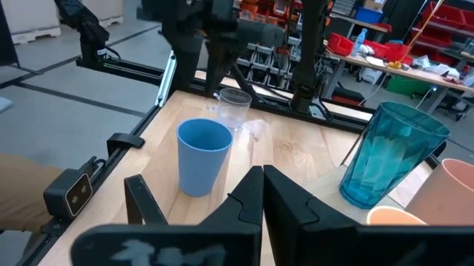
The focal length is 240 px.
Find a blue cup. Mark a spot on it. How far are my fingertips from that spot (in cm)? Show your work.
Where the fingertips would meet: pixel (261, 175), depth ≈ 10.9 cm
Blue cup: pixel (204, 136), depth ≈ 38.7 cm
Forward = object depth − fingertip depth = 38.7 − 10.9 = 27.8 cm
Right of the fingertips ≈ -6.4 cm
Down from the fingertips ≈ -1.5 cm
Distance = √(forward² + right² + down²) = √(27.8² + (-6.4)² + (-1.5)²) = 28.6 cm
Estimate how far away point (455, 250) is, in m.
0.035
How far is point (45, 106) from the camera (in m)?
1.807
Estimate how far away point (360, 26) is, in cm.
389.6
